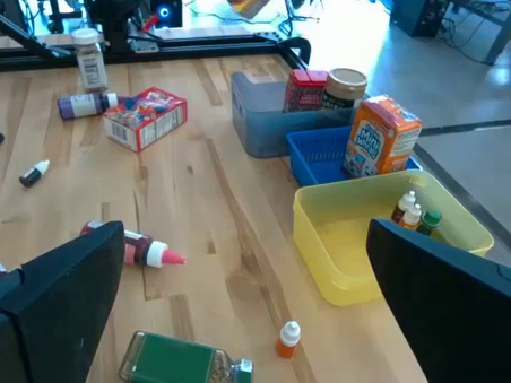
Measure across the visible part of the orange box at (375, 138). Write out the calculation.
Physical span: about 7.9 cm
Opposite edges: (352, 129), (411, 152)
Span in the image = sqrt((411 - 352)^2 + (152 - 129)^2) = 63 px
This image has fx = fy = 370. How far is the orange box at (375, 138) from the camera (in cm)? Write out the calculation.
Depth = focal length * physical span / span in the image = 370 * 7.9 / 63 = 46.4 cm
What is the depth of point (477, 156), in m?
1.99
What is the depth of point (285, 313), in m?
0.38
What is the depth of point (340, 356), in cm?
34.5
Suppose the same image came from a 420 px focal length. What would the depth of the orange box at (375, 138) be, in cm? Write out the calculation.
Depth = focal length * physical span / span in the image = 420 * 7.9 / 63 = 52.7 cm
